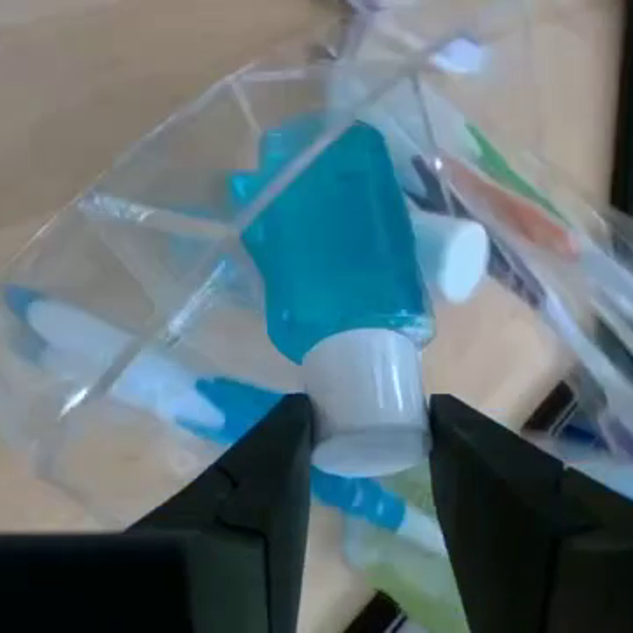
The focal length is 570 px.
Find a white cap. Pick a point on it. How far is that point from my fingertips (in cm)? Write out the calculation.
Where the fingertips would meet: pixel (366, 417), depth ~ 10.9 cm
White cap: pixel (363, 370), depth ~ 10.1 cm
Ahead = object depth - fingertip depth = 10.1 - 10.9 = -0.8 cm
Right of the fingertips ~ -0.1 cm
Down from the fingertips ~ -1.0 cm
Distance = sqrt(ahead**2 + right**2 + down**2) = sqrt((-0.8)**2 + (-0.1)**2 + (-1.0)**2) = 1.3 cm
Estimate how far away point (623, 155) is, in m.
0.451
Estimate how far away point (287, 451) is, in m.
0.078
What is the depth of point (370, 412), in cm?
9.7
